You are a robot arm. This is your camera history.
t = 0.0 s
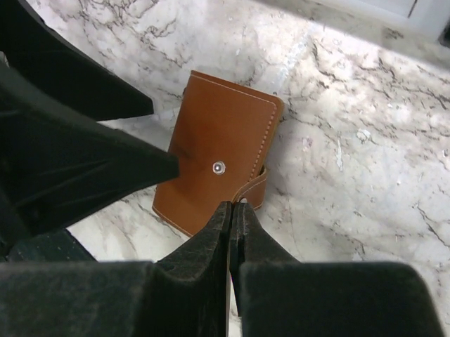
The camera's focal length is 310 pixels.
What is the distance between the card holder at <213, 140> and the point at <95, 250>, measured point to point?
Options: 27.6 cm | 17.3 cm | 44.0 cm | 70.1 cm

17.3 cm

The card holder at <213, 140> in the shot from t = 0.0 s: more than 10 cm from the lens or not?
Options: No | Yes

Yes

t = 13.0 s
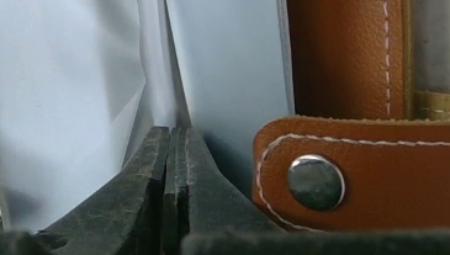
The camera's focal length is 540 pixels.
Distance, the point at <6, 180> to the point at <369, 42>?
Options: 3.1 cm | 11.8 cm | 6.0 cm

11.8 cm

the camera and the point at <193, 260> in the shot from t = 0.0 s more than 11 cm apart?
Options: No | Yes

No

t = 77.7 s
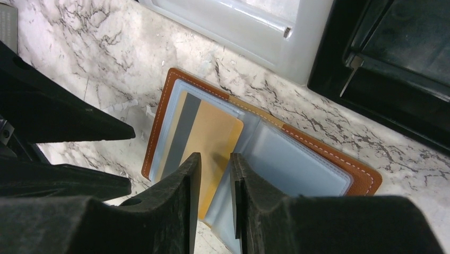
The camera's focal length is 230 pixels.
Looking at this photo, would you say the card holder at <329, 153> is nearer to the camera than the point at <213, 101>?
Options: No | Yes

Yes

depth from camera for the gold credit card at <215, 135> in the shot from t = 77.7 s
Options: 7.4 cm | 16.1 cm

16.1 cm

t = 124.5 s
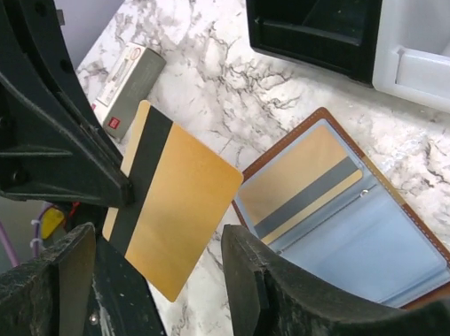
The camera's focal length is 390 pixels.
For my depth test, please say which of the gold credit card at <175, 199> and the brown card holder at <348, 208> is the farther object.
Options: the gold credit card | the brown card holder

the brown card holder

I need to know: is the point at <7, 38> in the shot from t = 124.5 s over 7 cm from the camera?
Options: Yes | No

Yes

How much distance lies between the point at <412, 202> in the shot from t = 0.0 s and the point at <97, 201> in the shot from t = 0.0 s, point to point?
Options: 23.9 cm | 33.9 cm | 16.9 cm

16.9 cm

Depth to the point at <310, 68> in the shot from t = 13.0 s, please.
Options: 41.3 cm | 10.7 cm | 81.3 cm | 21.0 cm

10.7 cm

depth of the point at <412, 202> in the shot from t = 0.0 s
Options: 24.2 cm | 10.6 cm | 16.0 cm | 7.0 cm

16.0 cm

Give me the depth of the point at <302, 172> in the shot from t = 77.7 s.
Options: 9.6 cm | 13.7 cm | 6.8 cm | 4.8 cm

13.7 cm

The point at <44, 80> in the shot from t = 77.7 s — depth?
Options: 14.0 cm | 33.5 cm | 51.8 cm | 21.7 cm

14.0 cm

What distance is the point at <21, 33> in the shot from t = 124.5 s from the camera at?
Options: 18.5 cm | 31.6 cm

18.5 cm

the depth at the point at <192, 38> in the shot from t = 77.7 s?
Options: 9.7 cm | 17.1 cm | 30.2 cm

17.1 cm

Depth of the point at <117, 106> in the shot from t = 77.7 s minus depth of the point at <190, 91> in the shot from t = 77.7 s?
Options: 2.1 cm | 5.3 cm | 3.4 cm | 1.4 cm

5.3 cm

